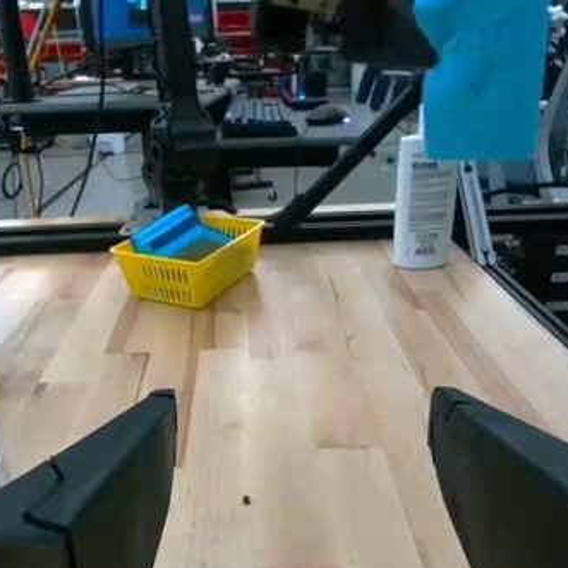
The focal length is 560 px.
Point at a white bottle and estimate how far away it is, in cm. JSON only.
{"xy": [424, 174], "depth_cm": 62.3}
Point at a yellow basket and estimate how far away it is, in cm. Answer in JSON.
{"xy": [175, 282], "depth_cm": 57.2}
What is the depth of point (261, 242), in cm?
76.3
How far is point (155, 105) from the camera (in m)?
1.163
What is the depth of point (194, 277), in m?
0.556
